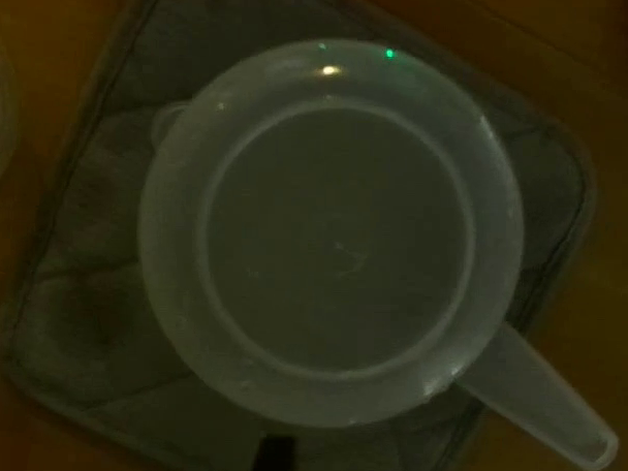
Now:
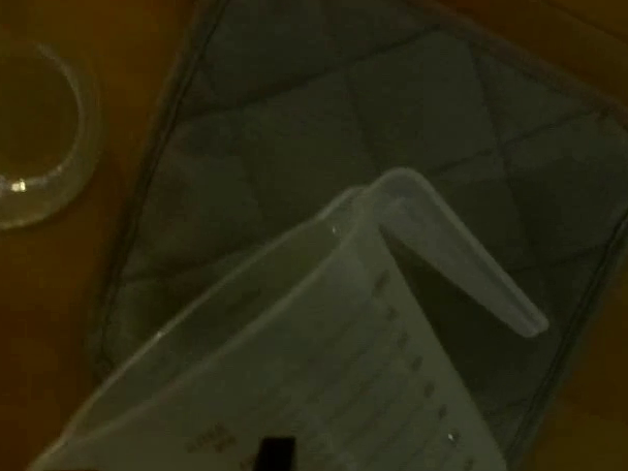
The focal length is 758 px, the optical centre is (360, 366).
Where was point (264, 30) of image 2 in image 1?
[196, 24]
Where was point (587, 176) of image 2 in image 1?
[526, 193]
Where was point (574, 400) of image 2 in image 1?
[506, 420]
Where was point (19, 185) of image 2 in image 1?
out of view
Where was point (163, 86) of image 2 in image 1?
[87, 77]
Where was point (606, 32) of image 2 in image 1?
[551, 47]
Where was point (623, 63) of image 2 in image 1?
[567, 80]
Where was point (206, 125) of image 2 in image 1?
[131, 120]
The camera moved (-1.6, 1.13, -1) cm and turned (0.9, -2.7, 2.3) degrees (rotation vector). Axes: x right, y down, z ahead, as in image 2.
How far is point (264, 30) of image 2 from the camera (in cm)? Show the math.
In image 1: (196, 24)
Lens distortion: small
Corrected for the turn = (196, 24) rotated by (-0.9, 2.7, -2.3) degrees = (221, 47)
Shift in x = 221 - 264 = -43 px
Pixels from centre = 221 - 360 = -139 px
Depth = (focal length * move right - pixels from centre * move ahead) / shift = (758 * (-1.6) - (-139) * (-1)) / (-43) = (-1212.8 - 139) / (-43) = -1351.8 / (-43) = 31.4 cm
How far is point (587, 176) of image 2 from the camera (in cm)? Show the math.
In image 1: (526, 193)
Lens distortion: small
Corrected for the turn = (526, 193) rotated by (-0.9, 2.7, -2.3) degrees = (556, 196)
Shift in x = 556 - 587 = -31 px
Pixels from centre = 556 - 360 = 196 px
Depth = (focal length * move right - pixels from centre * move ahead) / shift = (758 * (-1.6) - 196 * (-1)) / (-31) = (-1212.8 - (-196)) / (-31) = -1016.8 / (-31) = 32.8 cm
